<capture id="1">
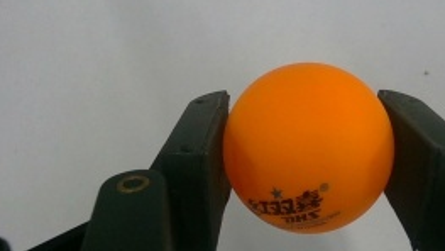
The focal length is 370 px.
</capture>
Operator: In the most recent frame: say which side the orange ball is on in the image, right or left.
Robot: Right
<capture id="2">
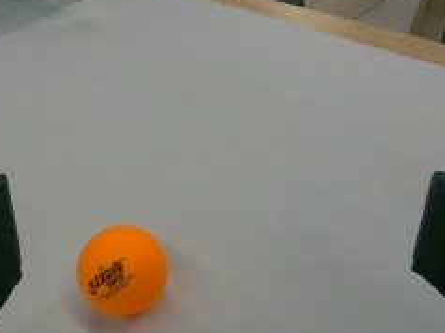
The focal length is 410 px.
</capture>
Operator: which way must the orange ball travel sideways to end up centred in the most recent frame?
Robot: Right
